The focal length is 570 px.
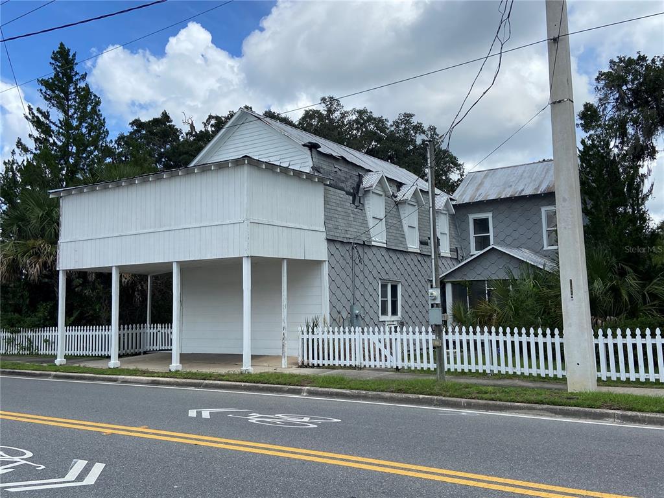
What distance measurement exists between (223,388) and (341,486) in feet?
25.9

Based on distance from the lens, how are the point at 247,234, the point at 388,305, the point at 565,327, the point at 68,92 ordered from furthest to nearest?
the point at 68,92 > the point at 388,305 > the point at 247,234 > the point at 565,327

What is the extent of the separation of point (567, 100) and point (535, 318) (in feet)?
18.8

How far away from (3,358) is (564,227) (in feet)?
61.1

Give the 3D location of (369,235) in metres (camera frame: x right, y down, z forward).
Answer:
(1.26, -0.45, 19.39)

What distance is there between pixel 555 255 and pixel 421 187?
691 cm

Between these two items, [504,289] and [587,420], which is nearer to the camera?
[587,420]

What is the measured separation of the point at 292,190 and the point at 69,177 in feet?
60.2

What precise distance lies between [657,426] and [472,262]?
12466 mm

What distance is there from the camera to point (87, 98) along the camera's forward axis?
33781mm

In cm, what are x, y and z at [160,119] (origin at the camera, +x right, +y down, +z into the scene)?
(-1431, -1080, 4797)

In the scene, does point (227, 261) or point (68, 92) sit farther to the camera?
point (68, 92)

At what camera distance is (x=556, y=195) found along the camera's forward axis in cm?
1070

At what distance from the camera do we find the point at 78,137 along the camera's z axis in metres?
32.0

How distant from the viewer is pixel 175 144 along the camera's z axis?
44781 mm

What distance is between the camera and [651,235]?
14.2 meters

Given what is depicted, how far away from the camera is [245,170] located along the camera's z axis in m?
14.7

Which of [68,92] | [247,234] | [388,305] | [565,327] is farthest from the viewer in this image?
[68,92]

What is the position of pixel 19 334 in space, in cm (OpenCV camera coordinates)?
(-1158, 319, 2131)

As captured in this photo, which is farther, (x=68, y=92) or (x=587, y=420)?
(x=68, y=92)

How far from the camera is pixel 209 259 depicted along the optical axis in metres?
15.4

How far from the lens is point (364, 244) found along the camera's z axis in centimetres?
1902

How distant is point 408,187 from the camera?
21.8 m
